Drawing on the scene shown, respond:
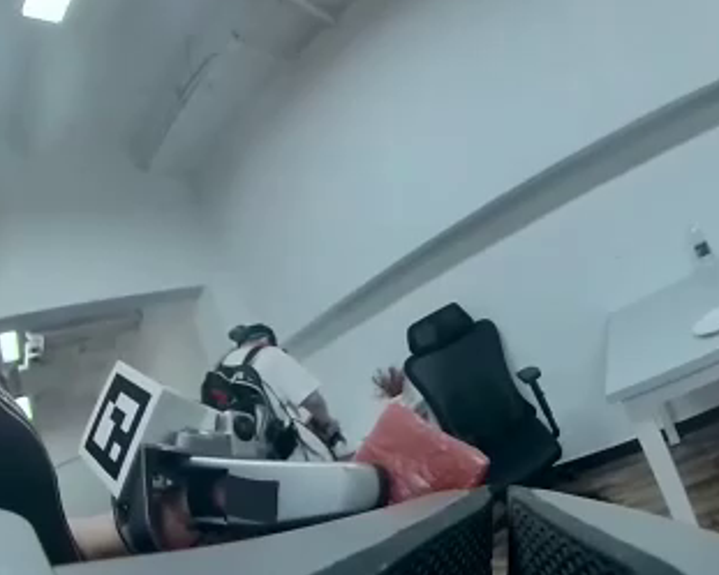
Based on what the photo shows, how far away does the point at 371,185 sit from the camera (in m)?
1.927

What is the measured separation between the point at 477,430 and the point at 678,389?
1203 mm

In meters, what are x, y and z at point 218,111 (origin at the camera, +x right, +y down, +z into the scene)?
(-1.066, -1.229, 2.531)

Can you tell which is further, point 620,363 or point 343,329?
point 343,329

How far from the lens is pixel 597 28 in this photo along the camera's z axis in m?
1.127

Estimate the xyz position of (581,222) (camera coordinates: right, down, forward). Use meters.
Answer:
(0.990, -0.330, 1.373)

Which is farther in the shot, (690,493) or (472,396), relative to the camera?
(472,396)

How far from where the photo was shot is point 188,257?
8.750 feet

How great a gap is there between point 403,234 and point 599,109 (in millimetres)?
1113

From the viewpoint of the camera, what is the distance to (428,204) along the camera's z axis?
5.631ft

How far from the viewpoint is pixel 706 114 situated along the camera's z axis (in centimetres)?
95.3

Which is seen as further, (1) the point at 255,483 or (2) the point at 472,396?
(2) the point at 472,396

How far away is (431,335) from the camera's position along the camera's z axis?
5.779ft

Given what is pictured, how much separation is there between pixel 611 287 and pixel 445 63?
139.4 cm

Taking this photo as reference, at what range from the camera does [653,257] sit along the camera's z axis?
3.839 feet

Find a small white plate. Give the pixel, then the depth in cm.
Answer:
(717, 322), 49.4 cm

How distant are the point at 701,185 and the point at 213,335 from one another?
3.143 metres

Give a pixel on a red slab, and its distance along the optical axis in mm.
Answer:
(417, 451), 169 mm

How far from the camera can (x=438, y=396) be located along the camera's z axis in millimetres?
1679
